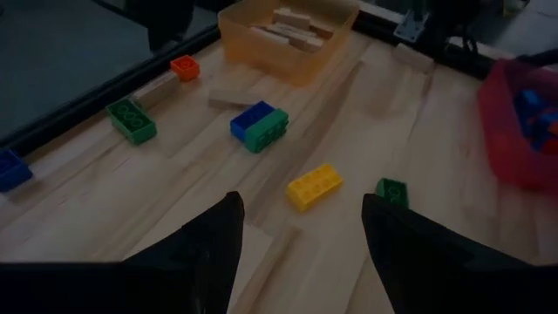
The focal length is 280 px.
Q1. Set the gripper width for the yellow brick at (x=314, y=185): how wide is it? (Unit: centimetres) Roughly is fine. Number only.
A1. 3

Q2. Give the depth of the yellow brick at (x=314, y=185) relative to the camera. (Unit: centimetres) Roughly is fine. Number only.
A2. 33

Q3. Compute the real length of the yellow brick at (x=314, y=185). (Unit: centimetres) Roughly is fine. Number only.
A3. 7

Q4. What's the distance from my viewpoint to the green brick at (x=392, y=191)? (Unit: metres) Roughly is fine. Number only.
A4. 0.34

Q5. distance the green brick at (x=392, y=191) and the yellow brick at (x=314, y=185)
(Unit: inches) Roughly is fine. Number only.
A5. 4

